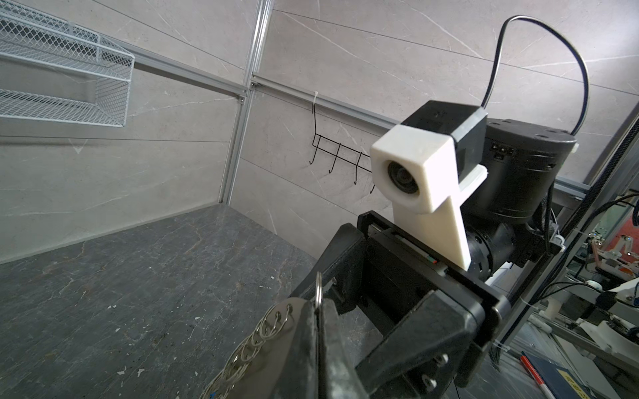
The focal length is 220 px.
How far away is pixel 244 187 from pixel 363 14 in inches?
27.54

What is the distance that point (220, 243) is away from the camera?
0.680 meters

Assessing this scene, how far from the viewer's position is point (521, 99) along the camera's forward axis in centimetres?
55.6

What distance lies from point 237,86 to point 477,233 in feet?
2.689

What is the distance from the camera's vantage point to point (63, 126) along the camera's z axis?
1.475ft

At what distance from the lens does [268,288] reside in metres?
0.585

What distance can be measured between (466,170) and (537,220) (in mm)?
156

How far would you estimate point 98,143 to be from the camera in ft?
1.668

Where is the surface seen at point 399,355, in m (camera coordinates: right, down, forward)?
(0.035, 0.069, 0.098)

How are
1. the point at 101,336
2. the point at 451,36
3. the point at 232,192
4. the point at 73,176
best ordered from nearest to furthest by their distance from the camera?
the point at 101,336, the point at 73,176, the point at 451,36, the point at 232,192

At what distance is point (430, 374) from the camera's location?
11.7 cm

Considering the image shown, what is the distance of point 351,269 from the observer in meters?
0.154

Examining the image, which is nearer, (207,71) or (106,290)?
(106,290)

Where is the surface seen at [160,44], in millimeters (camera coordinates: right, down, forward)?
(-388, -329, 543)

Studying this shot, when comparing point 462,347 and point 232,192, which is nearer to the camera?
point 462,347

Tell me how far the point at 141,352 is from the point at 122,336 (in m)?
0.045

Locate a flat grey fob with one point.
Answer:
(289, 341)

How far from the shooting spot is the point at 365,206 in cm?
74.4
